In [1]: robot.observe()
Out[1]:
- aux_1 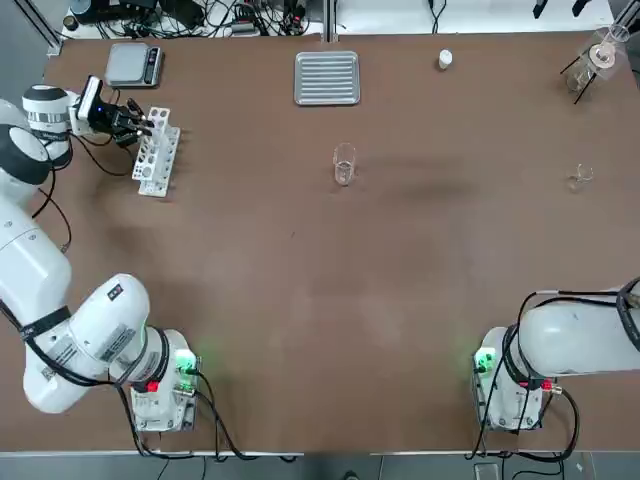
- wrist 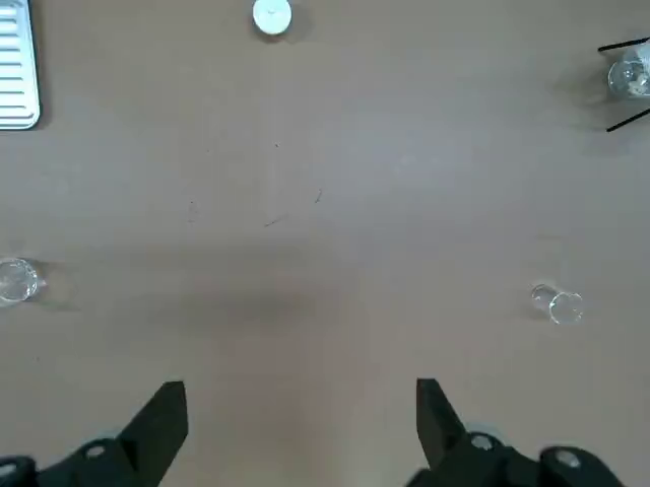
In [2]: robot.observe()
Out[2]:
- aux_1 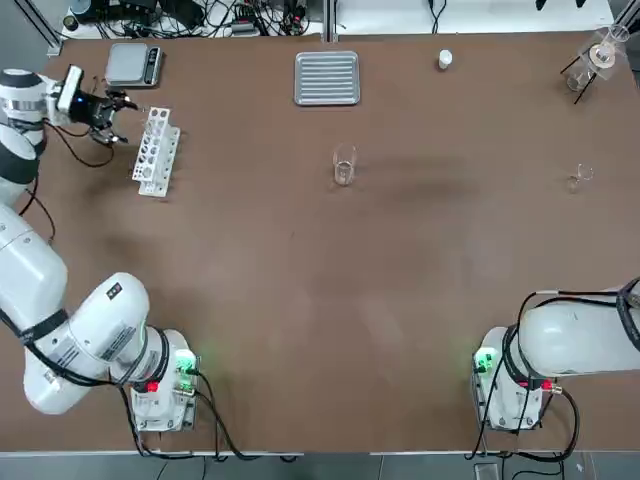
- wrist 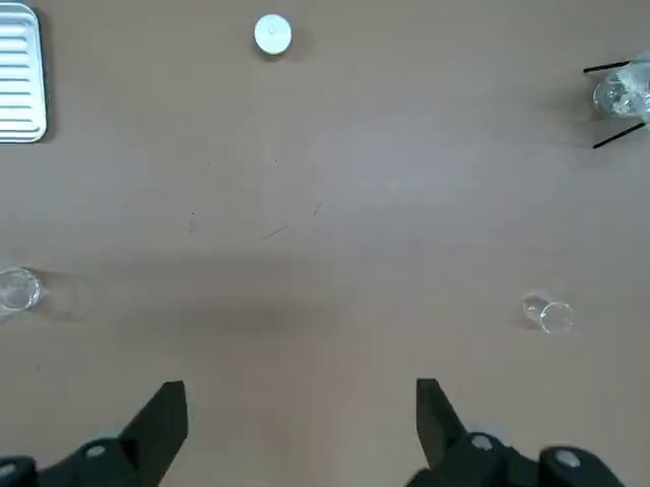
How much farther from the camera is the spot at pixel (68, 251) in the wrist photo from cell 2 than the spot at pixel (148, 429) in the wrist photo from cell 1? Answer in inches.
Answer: 20.1 inches
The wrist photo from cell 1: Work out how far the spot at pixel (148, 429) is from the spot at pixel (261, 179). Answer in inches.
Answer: approximately 20.1 inches
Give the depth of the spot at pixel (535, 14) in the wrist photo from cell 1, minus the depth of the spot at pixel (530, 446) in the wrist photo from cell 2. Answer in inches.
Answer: -3.8 inches
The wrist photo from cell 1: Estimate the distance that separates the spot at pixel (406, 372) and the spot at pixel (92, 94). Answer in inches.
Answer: approximately 25.5 inches
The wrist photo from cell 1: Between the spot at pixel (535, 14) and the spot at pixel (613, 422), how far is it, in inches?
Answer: approximately 25.8 inches
